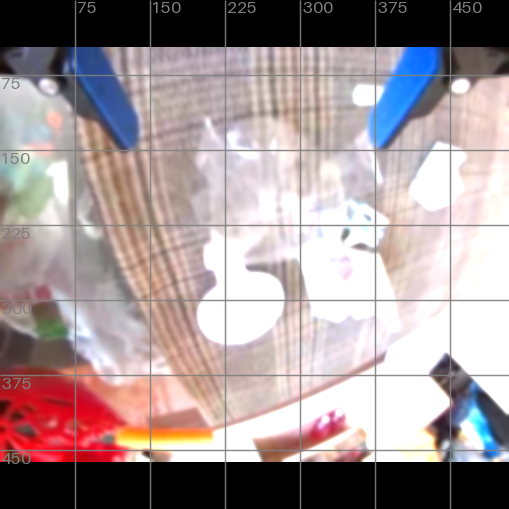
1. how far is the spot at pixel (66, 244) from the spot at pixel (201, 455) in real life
125.8 centimeters
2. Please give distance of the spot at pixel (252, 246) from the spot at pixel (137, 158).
10.4 centimeters
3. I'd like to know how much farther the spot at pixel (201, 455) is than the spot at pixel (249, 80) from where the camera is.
94.1 centimeters
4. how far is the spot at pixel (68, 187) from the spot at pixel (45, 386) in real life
17.5 centimeters
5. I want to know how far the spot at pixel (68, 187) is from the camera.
22.2 centimeters
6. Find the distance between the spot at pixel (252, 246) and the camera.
21.6 centimeters
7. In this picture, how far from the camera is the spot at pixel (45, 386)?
16.9 centimeters
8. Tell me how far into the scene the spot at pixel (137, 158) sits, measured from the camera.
15.3 centimeters
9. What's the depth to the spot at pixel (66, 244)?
25.0 centimeters
